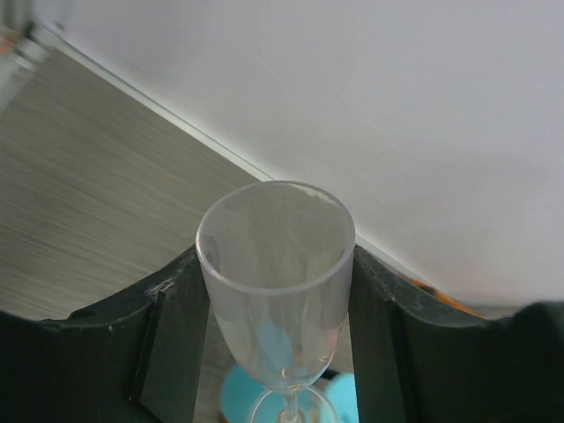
So how far is the spot at <31, 165> from the spot at <128, 14> (centimeters)? Leave out the unit. Answer: 22.1
Compare the depth of the spot at <486, 241> and the spot at <128, 14>; which is closer to the camera? Answer: spot at <128, 14>
What's the front-to-back distance from the spot at <553, 91> to the spot at <248, 141>, relative to the camera (centimeters)? Leave out the unit. Answer: 21.1
Give the depth of the spot at <31, 165> relative to the camera. (in centimeters) Leave out the unit. Answer: 41.9
how far away is the spot at <67, 189> from the camera in this shot
(in centimeters) Leave out the unit. Answer: 43.7
Depth estimate for the spot at <184, 18>, please. (in centimeters) Leave out the unit. Answer: 40.8
